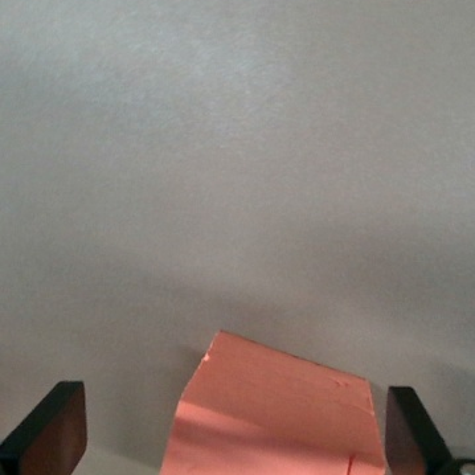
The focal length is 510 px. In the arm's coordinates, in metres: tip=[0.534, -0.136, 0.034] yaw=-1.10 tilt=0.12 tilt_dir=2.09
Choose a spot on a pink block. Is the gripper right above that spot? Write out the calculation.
Pink block: pixel (274, 450)
Going straight down, the gripper lands at: (236, 412)
Error right in the picture ≈ 0.015 m
Error up in the picture ≈ 0.000 m
Picture right, in the arm's axes = (cos(yaw), sin(yaw)) = (cos(-1.10), sin(-1.10)) = (0.454, -0.891)
Picture up, in the arm's axes = (-sin(yaw), cos(yaw)) = (0.891, 0.454)
Move = error right × picture right + error up × picture up = 0.015 × (0.454, -0.891) + 0.000 × (0.891, 0.454) = (0.007, -0.013) m
New position = tip + move = (0.534, -0.136) + (0.007, -0.013) = (0.541, -0.149) m
Length of the move = √(0.007² + (-0.013)²) = 0.015 m
Lined up (within 0.02 m)? 0.015 < 0.02, so yes
